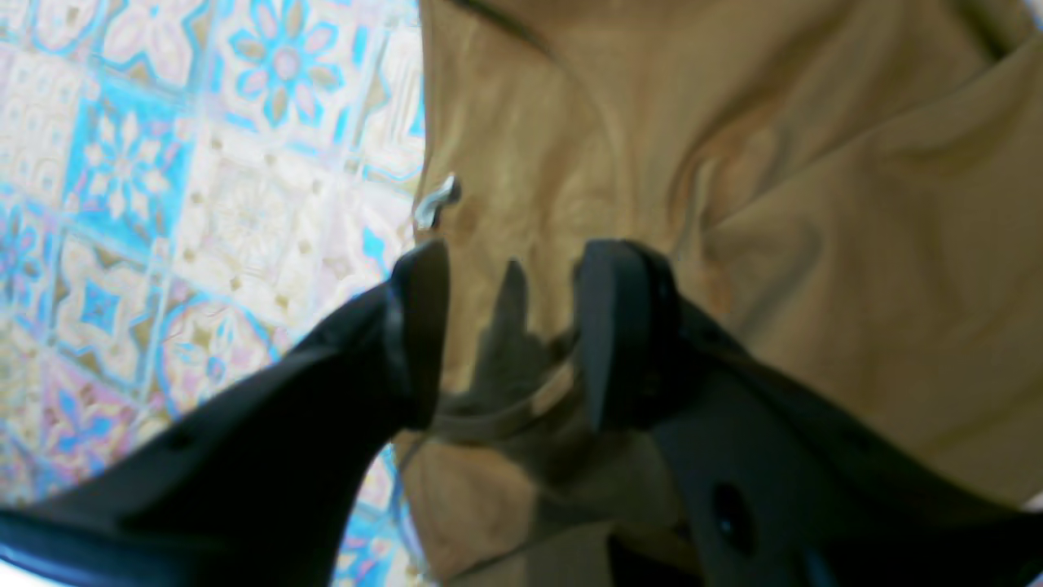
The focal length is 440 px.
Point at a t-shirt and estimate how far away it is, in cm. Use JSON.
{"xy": [734, 203], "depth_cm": 19.6}
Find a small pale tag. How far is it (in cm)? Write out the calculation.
Pixel: (435, 200)
Edges: (416, 227), (455, 180)
Apparent size = √((455 − 416)² + (227 − 180)²) = 61 px
True size ≈ 3.1 cm
Depth = focal length × true size / apparent size = 440 × 3.1 / 61 = 22.4 cm
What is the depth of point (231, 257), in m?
0.251
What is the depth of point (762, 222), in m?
0.194
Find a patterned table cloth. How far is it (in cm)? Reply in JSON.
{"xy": [122, 164], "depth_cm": 26.2}
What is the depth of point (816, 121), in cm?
18.6
